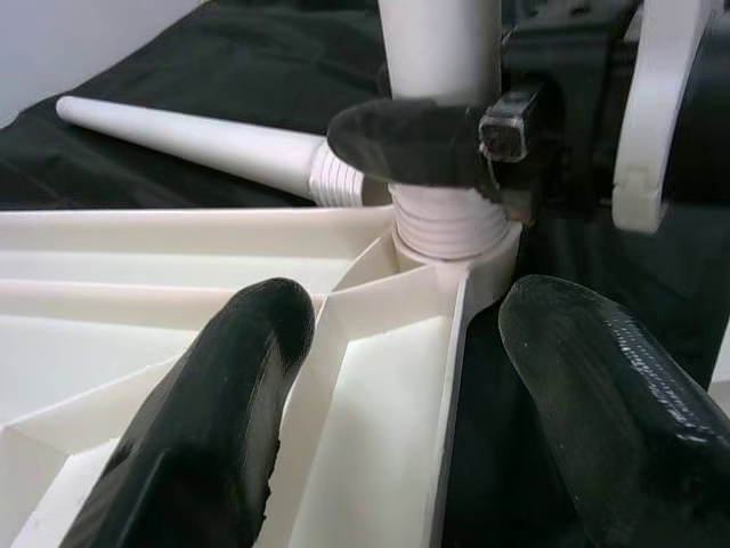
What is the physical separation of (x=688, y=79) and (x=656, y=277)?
0.142m

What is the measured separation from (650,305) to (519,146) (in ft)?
0.464

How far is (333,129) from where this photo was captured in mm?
166

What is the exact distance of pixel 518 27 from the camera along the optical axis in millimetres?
123

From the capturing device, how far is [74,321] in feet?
0.779

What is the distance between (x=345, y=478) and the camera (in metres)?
0.158

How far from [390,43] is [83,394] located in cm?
17.3

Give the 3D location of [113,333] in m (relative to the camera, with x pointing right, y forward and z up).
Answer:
(-0.125, 0.225, -0.030)

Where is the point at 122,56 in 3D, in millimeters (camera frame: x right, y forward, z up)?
(-261, 486, 228)

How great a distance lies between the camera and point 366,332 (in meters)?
0.196

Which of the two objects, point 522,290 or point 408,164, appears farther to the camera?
point 408,164

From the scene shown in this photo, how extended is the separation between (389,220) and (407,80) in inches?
3.18

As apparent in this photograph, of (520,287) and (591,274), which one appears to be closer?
(520,287)

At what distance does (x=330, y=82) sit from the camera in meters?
0.401

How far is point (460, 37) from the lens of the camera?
12.4 centimetres

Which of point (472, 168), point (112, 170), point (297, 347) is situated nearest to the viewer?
point (297, 347)

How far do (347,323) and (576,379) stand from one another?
5.13 inches

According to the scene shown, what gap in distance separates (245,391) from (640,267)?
0.217 meters

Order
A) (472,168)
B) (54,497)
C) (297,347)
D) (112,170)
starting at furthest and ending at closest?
(112,170), (54,497), (472,168), (297,347)

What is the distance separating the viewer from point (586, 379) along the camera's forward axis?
68mm

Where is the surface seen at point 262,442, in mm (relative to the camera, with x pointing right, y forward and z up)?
(-16, 68, -25)

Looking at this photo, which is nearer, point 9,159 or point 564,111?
point 564,111

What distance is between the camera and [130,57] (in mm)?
522
